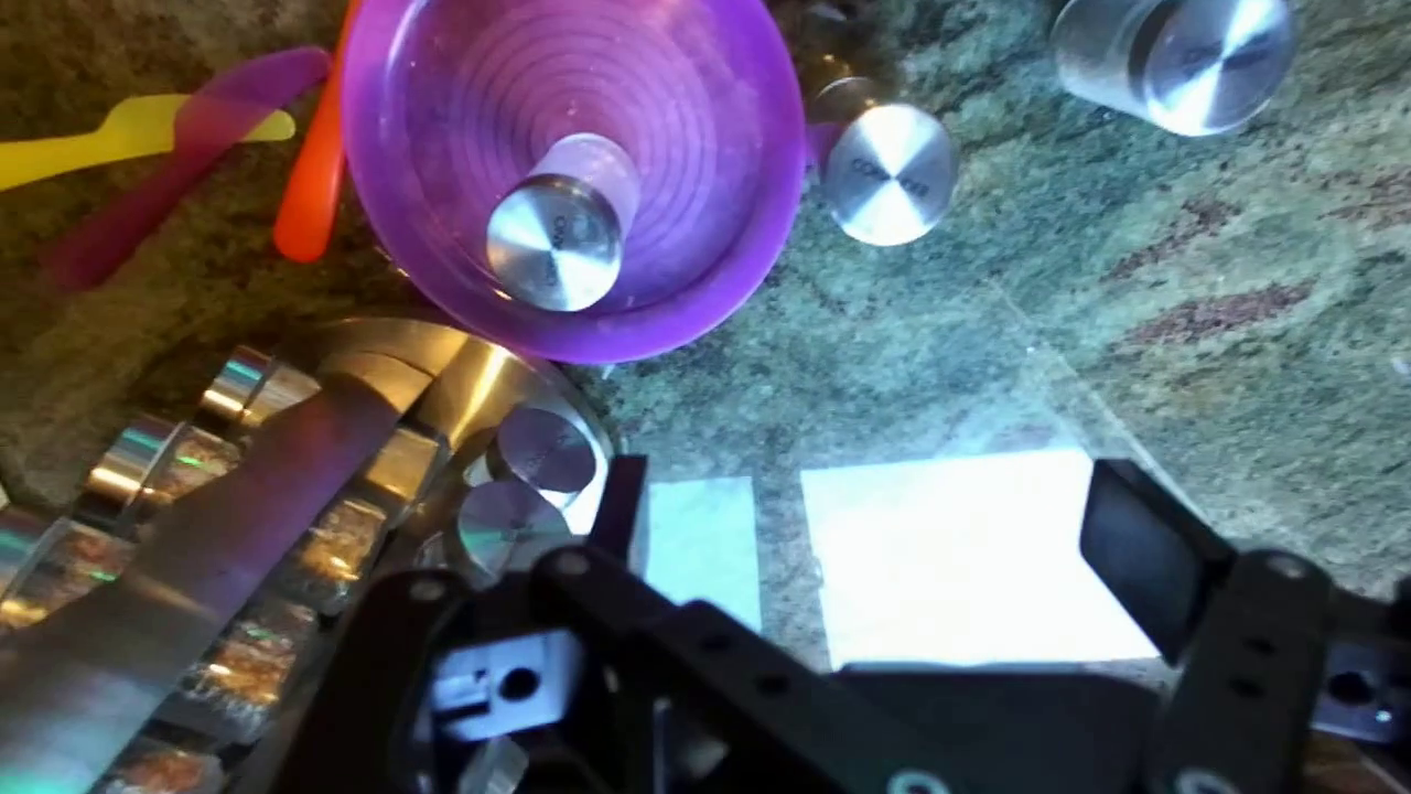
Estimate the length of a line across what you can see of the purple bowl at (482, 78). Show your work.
True size ≈ 18.5 cm
Edge pixels: (354, 181), (801, 181)
Apparent size = 801 - 354 = 447 px
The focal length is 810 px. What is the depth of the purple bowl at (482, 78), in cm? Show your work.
Distance from the camera = focal length * true size / apparent size = 810 * 18.5 / 447 = 33.5 cm
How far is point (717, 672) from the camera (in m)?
0.086
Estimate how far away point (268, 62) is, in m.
0.328
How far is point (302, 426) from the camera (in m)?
0.307
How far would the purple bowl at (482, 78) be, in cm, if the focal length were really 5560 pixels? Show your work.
Distance from the camera = focal length * true size / apparent size = 5560 * 18.5 / 447 = 230.1 cm
